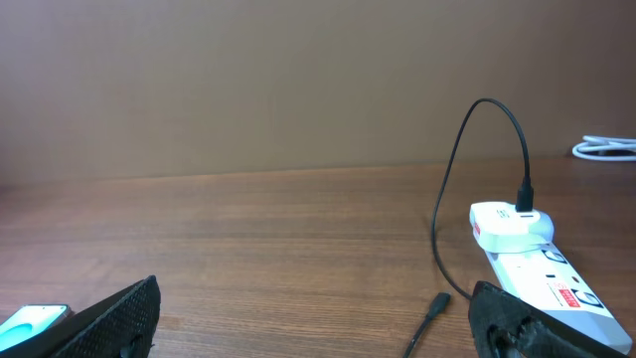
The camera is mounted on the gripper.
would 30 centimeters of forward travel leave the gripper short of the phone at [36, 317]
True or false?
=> False.
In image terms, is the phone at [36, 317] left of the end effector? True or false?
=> True.
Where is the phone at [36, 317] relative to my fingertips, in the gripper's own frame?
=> Left: 31.5 centimeters, then down: 22.0 centimeters, then forward: 18.8 centimeters.
